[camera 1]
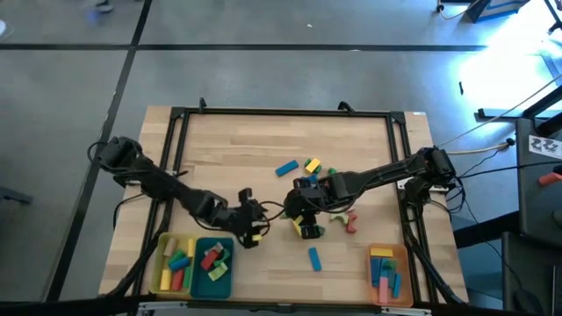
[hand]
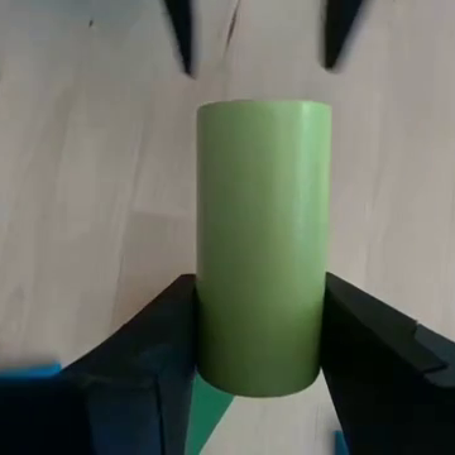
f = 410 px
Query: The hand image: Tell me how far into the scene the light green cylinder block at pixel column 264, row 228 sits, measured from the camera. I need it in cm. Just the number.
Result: 8.1
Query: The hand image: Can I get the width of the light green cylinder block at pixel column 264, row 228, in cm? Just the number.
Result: 2.8
